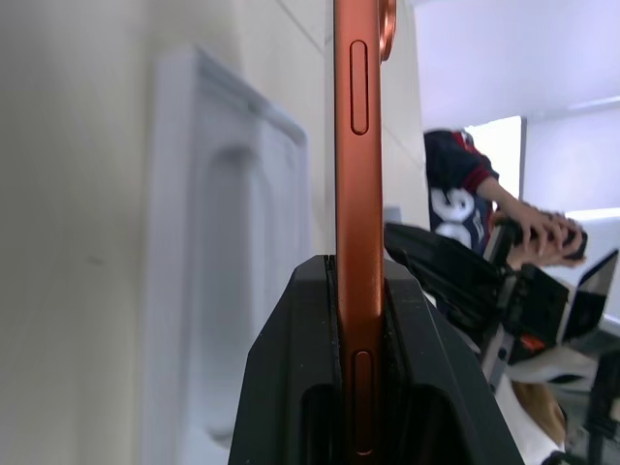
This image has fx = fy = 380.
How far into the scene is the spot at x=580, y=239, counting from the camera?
The distance between the camera and the spot at x=580, y=239 comes out to 870mm.
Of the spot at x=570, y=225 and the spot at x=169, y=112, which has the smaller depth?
Between the spot at x=570, y=225 and the spot at x=169, y=112, the one more in the foreground is the spot at x=169, y=112.
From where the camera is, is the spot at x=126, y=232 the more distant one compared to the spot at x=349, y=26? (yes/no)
Yes.
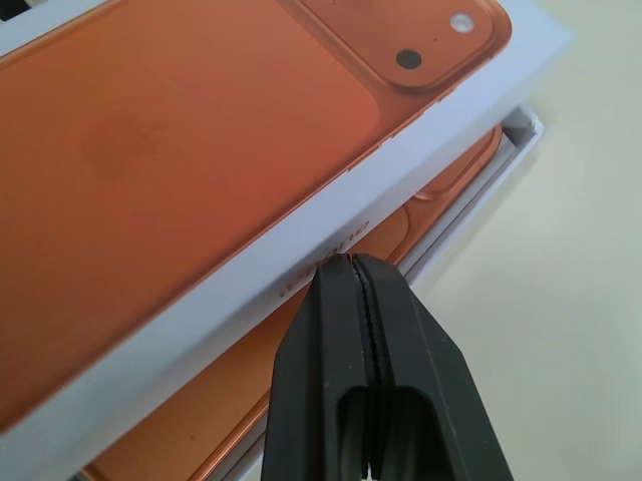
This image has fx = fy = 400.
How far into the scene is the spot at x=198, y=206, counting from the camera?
The distance between the camera and the spot at x=198, y=206 comes out to 87mm.
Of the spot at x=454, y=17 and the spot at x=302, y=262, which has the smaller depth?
Between the spot at x=454, y=17 and the spot at x=302, y=262, the one more in the foreground is the spot at x=302, y=262.
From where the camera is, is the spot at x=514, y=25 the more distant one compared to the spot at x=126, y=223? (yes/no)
Yes.
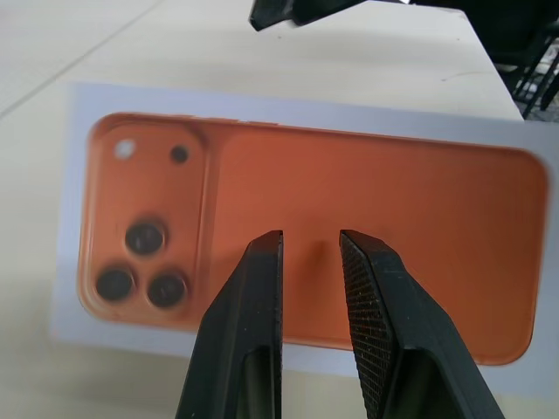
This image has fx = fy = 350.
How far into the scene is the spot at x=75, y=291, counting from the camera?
The distance between the camera and the spot at x=75, y=291 comes out to 117mm.
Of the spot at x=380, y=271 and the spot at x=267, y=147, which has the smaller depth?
Between the spot at x=380, y=271 and the spot at x=267, y=147, the one more in the foreground is the spot at x=380, y=271.
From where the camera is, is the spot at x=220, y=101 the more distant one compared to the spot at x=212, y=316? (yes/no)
Yes.
